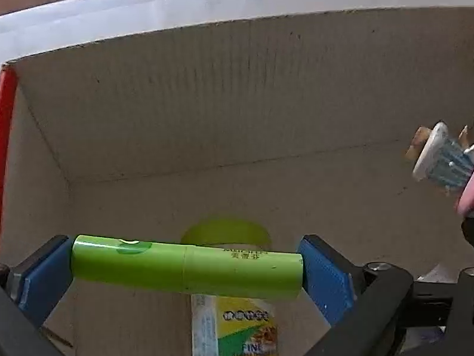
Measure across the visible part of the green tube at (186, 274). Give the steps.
Real size ≈ 1.5 cm
Edges: (185, 292), (189, 245)
Apparent size = √((189 − 185)² + (292 − 245)²) = 47 px
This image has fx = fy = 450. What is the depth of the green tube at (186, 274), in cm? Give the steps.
Depth = focal length × real size ÷ apparent size = 450 × 1.5 ÷ 47 = 14.4 cm
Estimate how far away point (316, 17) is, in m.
0.19
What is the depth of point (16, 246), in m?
0.16
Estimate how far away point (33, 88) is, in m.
0.20
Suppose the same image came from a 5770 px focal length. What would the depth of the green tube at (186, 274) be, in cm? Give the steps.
Depth = focal length × real size ÷ apparent size = 5770 × 1.5 ÷ 47 = 184.1 cm
